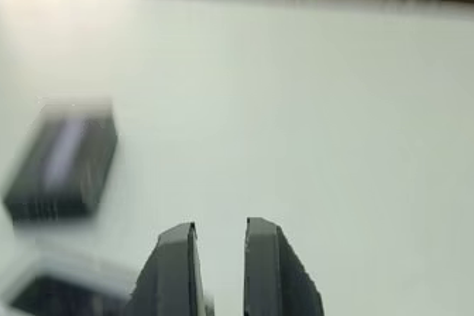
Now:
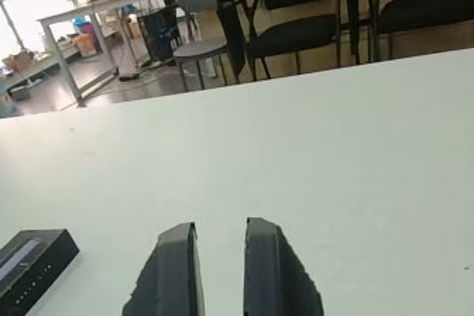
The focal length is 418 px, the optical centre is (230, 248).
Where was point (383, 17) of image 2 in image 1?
out of view
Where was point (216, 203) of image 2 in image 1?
[242, 119]
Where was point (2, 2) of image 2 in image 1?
out of view
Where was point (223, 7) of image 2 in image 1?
out of view
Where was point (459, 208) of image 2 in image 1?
out of view
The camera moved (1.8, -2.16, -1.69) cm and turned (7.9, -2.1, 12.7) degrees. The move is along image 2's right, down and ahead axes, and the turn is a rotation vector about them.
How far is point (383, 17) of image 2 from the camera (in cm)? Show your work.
Same point in image 1: out of view, so can't triangulate
Depth by eye ≈ 217.6 cm
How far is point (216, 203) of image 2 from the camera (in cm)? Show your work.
Same point in image 1: (242, 119)
Lens distortion: small
Without the rotation = (242, 119) rotated by (-7.9, 2.1, -12.7) degrees = (235, 178)
Shift in y = 178 − 203 = -25 px
Pixels from centre = 178 − 248 = -70 px
Depth = (focal length × move down − pixels from centre × move ahead) ÷ shift = (418 × (-2.16) − (-70) × (-1.69)) ÷ (-25) = (-902.88 − 118.3) ÷ (-25) = -1021.18 ÷ (-25) = 40.8 cm
